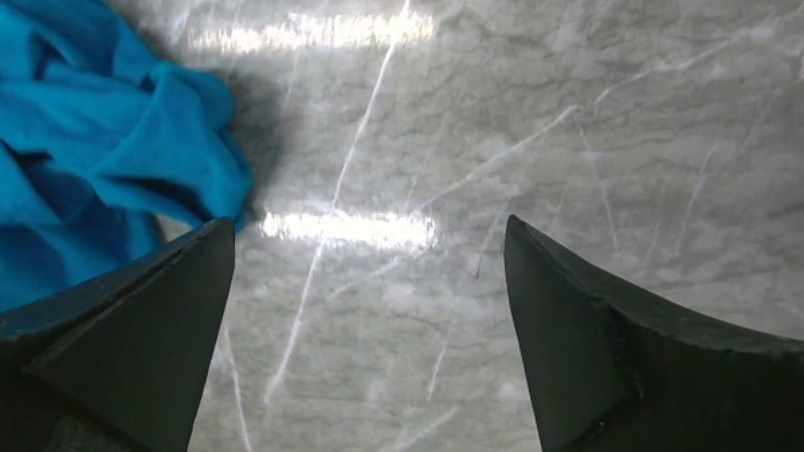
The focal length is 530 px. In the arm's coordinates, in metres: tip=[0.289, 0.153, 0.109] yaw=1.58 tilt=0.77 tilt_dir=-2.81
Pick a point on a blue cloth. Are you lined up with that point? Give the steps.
Blue cloth: pixel (81, 136)
Going straight down, the gripper lands at: (441, 175)
Error right in the image: about -0.149 m
Error up in the image: about 0.020 m
Image right, in the arm's axes = (cos(yaw), sin(yaw)) = (cos(1.58), sin(1.58)) = (-0.009, 1.000)
Image up, in the arm's axes = (-sin(yaw), cos(yaw)) = (-1.000, -0.009)
Move = error right * image right + error up * image up = -0.149 * (-0.009, 1.000) + 0.020 * (-1.000, -0.009) = (-0.019, -0.149) m
Target = tip + move = (0.289, 0.153) + (-0.019, -0.149) = (0.270, 0.004) m
Distance to move = sqrt((-0.019)^2 + (-0.149)^2) = 0.150 m
Lined up (within 0.02 m)? 0.150 >= 0.02, so no
